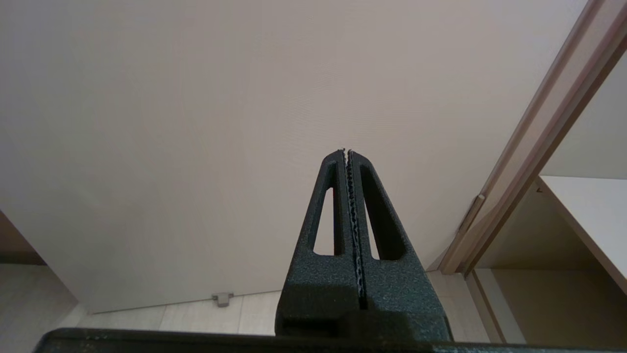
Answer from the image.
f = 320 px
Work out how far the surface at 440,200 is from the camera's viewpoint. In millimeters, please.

approx. 651 millimeters

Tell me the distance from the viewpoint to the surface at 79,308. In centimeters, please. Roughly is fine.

approx. 80 centimeters

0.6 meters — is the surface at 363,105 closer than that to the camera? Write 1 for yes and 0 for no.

1

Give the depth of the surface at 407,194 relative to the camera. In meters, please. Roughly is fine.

approx. 0.63 meters

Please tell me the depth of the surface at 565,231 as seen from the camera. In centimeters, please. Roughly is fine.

approx. 75 centimeters

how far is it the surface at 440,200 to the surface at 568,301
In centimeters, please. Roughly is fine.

approx. 46 centimeters

